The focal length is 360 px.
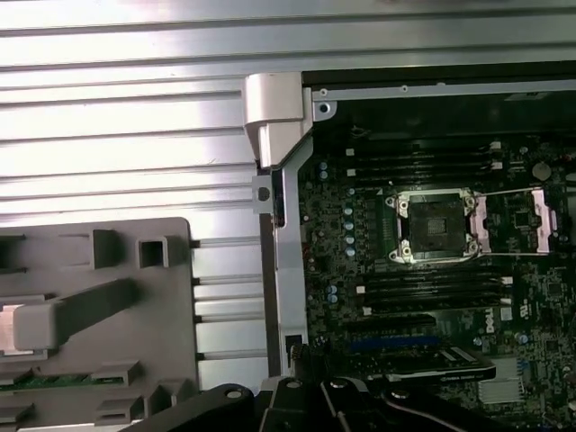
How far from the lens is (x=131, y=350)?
36.8 cm

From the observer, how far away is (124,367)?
0.356m

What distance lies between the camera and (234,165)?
38.2 centimetres

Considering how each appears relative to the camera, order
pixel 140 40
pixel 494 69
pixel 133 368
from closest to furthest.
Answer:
pixel 494 69, pixel 133 368, pixel 140 40

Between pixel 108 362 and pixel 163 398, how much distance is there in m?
0.072

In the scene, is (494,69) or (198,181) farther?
(198,181)

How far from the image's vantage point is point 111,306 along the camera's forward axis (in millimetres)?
329

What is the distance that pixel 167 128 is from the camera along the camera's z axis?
382 millimetres

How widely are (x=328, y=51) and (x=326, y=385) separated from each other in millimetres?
362

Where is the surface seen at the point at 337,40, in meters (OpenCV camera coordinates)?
(0.056, -0.197, 0.386)

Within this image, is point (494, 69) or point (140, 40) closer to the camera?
point (494, 69)

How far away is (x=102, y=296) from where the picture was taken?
311 mm

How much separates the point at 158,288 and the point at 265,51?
10.93 inches

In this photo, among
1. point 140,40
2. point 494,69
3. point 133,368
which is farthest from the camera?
point 140,40

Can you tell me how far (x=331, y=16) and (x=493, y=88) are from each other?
0.234m

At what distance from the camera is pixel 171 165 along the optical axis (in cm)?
38.1

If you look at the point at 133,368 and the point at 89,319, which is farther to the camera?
the point at 133,368

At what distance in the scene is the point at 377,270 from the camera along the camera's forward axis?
1.192ft

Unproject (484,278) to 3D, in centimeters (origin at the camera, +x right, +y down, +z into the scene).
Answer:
(20.3, 5.9, 36.3)

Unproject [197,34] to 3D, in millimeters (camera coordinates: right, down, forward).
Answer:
(-97, -202, 384)

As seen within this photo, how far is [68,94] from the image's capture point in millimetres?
380

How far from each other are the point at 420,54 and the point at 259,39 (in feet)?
0.580

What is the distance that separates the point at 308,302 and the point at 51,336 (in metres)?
0.219
